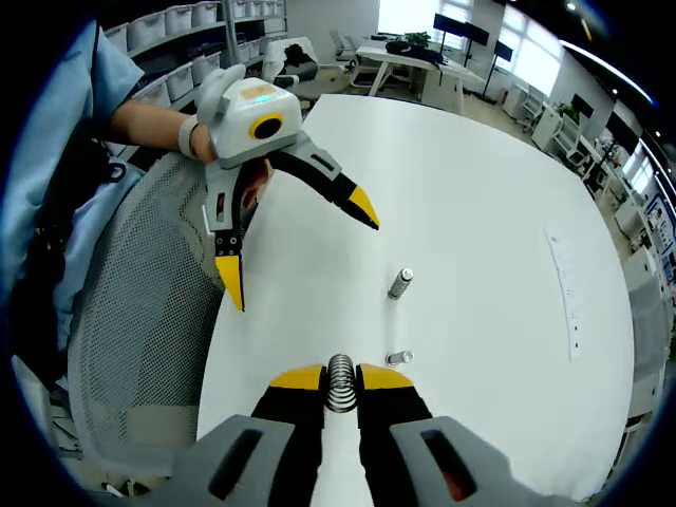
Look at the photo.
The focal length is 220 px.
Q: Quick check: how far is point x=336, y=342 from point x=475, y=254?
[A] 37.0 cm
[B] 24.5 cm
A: [B] 24.5 cm
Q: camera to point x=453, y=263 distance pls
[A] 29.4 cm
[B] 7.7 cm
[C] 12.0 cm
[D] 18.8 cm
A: [A] 29.4 cm
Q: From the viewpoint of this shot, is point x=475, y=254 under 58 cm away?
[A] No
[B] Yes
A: [B] Yes
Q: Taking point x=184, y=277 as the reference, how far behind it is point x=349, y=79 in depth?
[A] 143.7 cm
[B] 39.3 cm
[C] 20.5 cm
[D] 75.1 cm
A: [A] 143.7 cm
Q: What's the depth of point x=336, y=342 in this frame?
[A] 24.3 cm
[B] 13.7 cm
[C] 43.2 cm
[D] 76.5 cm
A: [A] 24.3 cm
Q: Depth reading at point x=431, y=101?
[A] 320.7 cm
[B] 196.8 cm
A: [B] 196.8 cm
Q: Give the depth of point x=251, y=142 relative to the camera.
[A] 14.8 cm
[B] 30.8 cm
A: [A] 14.8 cm
